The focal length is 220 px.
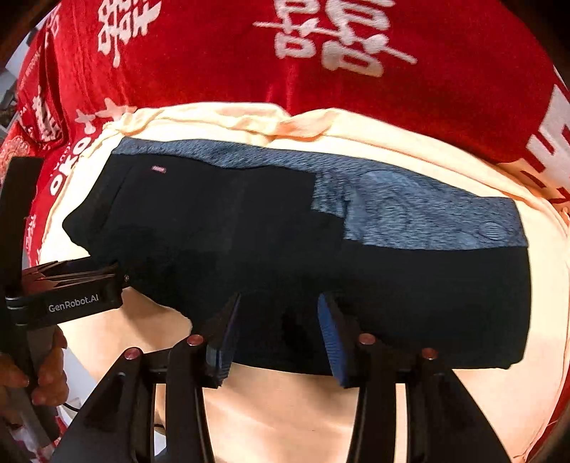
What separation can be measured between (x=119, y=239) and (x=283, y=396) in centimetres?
23.5

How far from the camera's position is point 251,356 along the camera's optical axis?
16.3cm

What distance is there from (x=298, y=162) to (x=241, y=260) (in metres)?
0.10

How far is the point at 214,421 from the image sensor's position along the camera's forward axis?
0.511ft

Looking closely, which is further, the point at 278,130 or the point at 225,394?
the point at 278,130

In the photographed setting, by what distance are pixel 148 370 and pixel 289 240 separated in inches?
5.66

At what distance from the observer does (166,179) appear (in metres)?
0.22

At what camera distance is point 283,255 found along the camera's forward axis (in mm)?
181

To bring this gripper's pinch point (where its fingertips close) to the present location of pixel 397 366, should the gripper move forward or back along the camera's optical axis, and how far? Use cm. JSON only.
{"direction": "back", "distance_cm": 6.9}

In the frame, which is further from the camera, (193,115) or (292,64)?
(193,115)

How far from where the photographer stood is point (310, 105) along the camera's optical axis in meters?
0.23

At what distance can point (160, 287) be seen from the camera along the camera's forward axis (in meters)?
0.20

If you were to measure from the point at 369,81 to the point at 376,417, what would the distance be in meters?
0.26

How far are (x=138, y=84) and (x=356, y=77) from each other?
34.0cm

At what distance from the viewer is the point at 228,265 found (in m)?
0.19

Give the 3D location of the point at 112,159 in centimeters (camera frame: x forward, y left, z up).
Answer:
(24.3, 25.3, 12.7)

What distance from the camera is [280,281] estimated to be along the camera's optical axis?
0.575 feet

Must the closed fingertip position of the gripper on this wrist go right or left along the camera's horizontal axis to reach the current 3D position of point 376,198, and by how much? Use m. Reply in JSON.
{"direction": "right", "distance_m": 0.079}

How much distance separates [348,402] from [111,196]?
35.0cm

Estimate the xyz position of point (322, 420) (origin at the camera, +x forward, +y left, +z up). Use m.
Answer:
(0.146, -0.038, -0.156)

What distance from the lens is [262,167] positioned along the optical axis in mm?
209

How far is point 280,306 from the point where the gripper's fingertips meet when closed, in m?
0.04

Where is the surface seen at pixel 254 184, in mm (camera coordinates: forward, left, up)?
(205, 25, 57)

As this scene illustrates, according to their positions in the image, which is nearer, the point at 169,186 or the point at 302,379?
the point at 302,379

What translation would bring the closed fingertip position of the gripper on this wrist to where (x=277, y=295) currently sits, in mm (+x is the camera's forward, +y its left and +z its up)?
(44, 3, -5)
